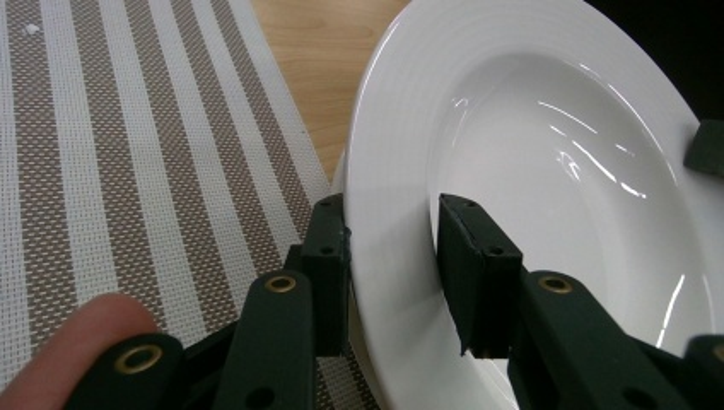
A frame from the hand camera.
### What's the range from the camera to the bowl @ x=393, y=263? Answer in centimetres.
Roughly 8.9 cm from the viewpoint.

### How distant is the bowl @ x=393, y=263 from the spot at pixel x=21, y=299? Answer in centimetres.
roughly 11.3 cm

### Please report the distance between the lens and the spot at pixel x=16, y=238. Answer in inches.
Estimated at 4.6 in.

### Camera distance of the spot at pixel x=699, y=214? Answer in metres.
Somewhere near 0.173 m.

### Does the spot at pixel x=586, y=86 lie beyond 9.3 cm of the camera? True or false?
True

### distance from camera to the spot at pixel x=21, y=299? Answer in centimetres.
About 11.0 cm.

